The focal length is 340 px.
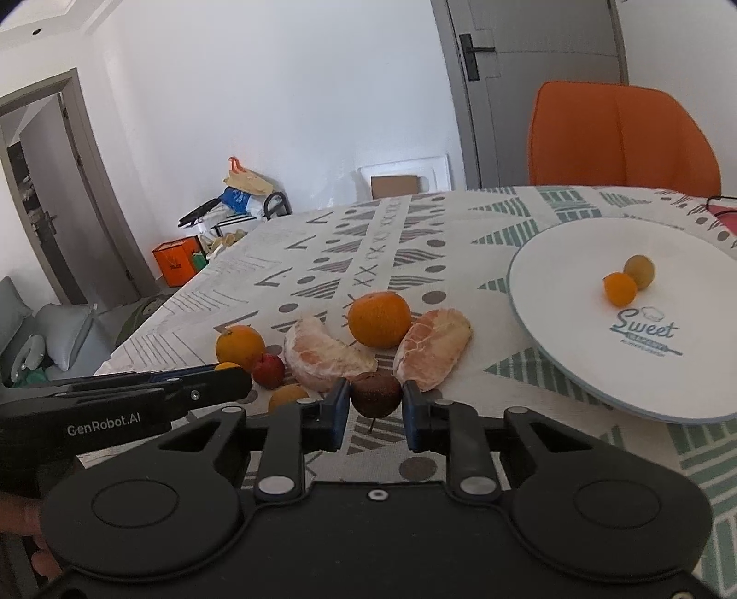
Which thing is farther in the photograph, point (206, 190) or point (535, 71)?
point (206, 190)

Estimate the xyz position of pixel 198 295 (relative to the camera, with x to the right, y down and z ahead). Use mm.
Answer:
(-219, -11, 379)

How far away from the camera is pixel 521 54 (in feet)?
3.651

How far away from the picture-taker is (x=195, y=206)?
197.8cm

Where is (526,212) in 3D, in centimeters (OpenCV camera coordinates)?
(16.4, -10.2, 34.9)

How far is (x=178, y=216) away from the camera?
2064 mm

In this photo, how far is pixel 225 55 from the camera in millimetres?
1363

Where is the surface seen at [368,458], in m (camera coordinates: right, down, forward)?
(-0.005, 0.079, 0.165)

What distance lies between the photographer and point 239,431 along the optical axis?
0.261ft

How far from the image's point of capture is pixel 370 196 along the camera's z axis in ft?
5.453

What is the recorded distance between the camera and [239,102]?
1.532 meters

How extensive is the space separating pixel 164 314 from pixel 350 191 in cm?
131.9

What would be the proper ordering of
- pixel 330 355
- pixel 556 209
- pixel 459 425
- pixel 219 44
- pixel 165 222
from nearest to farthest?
pixel 459 425
pixel 330 355
pixel 556 209
pixel 219 44
pixel 165 222

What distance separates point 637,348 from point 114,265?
3.016 m

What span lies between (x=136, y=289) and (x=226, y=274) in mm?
2609

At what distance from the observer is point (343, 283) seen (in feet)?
1.001

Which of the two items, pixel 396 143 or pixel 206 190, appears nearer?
pixel 396 143

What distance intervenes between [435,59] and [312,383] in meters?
1.571

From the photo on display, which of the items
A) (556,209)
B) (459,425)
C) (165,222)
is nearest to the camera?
(459,425)

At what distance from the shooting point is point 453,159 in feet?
4.945

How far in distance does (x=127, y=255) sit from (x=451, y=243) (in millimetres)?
2701

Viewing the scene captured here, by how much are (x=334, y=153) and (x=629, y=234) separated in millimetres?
1630

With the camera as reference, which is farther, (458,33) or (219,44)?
(219,44)
